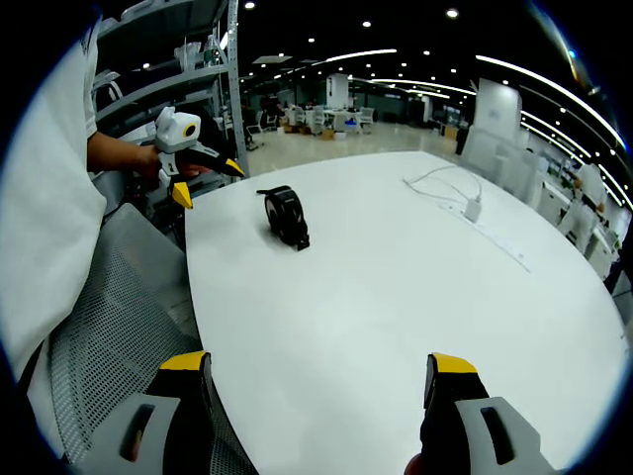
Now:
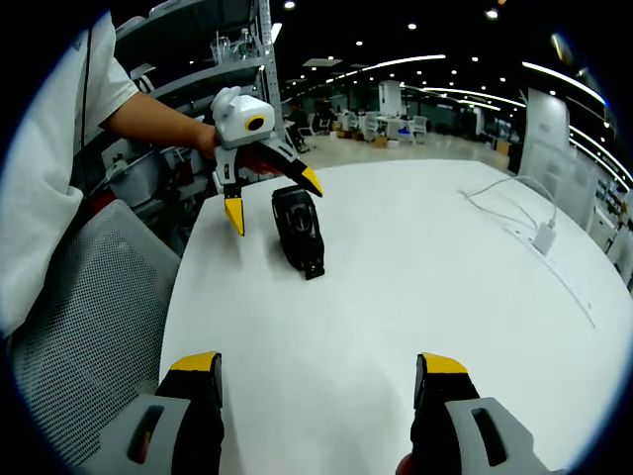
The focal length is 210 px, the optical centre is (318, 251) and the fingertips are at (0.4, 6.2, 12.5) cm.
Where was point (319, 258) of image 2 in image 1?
[305, 235]
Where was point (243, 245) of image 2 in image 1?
[239, 234]
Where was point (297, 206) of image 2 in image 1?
[289, 200]
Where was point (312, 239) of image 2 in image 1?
[299, 223]
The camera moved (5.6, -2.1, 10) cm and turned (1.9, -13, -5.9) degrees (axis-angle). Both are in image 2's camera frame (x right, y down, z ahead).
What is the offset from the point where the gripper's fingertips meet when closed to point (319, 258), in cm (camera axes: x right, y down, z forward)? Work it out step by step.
Match in image 1: (305, 235)
Lens distortion: small
Without the rotation = (305, 235) rotated by (-1.9, 13, 5.9) degrees = (354, 243)
Disparity in x = 354 − 319 = 35 px
Pixels from centre = 354 − 318 = 36 px
Depth = (focal length × move right − pixels from centre × move ahead) / disparity = (210 × 5.6 − 36 × 10) / 35 = (1176 − 360) / 35 = 816 / 35 = 23.3 cm
Right of the camera = (x − centre x) × depth / focal length = (319 − 318) × 23.3 / 210 = 0.1 cm
Down from the camera = (y − centre y) × depth / focal length = (258 − 251) × 23.3 / 210 = 0.8 cm
Offset = (right, down, depth) − fingertips = (0.1, 0.8, 23.3) − (0.4, 6.2, 12.5) = (-0.3, -5.4, 10.8) cm
Between the fingers? no
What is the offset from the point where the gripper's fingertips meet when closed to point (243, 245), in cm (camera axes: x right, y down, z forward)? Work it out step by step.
Match in image 1: (239, 234)
Lens distortion: small
Without the rotation = (239, 234) rotated by (-1.9, 13, 5.9) degrees = (292, 237)
Disparity in x = 292 − 243 = 49 px
Pixels from centre = 292 − 318 = -26 px
Depth = (focal length × move right − pixels from centre × move ahead) / disparity = (210 × 5.6 − (-26) × 10) / 49 = (1176 − (-260)) / 49 = 1436 / 49 = 29.3 cm
Right of the camera ≈ -11.0 cm
Down from the camera ≈ -0.9 cm
Offset = (right, down, depth) − fingertips = (-11.0, -0.9, 29.3) − (0.4, 6.2, 12.5) = (-11.4, -7.1, 16.8) cm
Between the fingers? no
